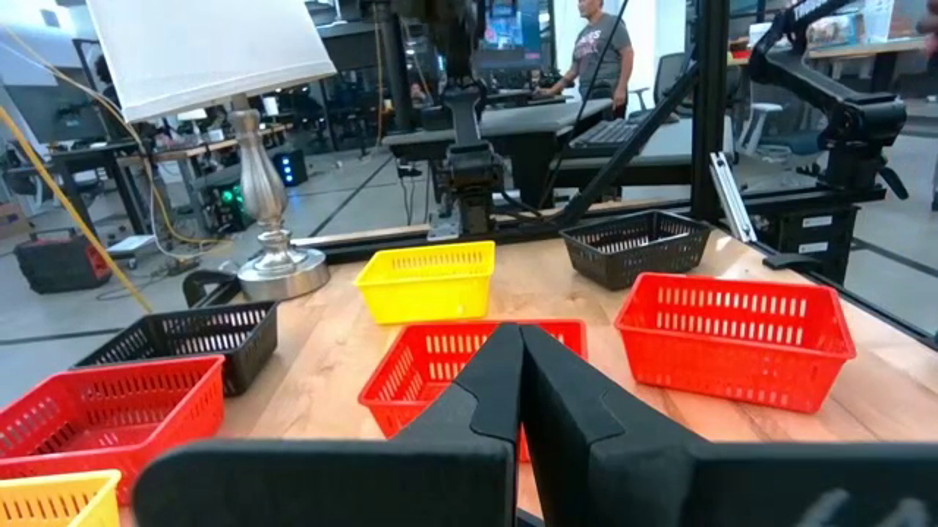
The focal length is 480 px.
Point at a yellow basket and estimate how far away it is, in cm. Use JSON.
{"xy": [421, 284], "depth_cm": 50.4}
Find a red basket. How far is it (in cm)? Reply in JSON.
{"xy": [98, 419], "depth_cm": 40.5}
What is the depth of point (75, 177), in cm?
339.4
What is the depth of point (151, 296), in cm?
289.1
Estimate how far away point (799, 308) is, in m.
0.387
